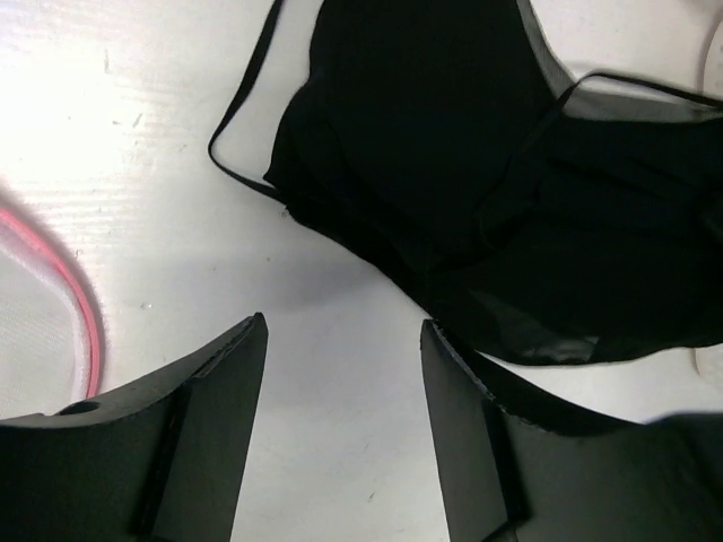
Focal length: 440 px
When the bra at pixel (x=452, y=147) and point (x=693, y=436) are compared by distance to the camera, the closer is point (x=693, y=436).
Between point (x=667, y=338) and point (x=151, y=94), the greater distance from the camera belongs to point (x=667, y=338).
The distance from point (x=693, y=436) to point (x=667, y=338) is 13 inches.
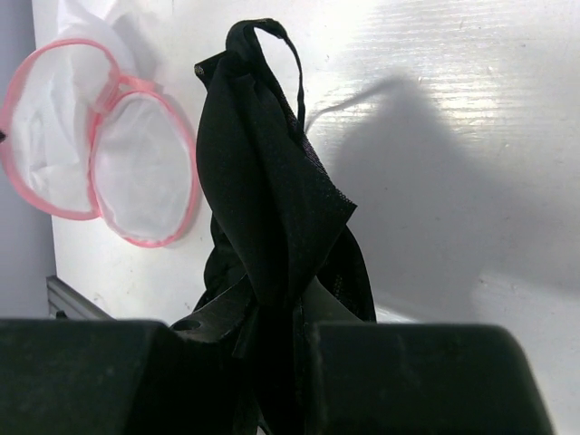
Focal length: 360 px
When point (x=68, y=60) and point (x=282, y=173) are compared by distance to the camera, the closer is point (x=282, y=173).
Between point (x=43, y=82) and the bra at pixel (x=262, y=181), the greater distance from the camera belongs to point (x=43, y=82).
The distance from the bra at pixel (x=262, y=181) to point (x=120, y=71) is 13 inches.
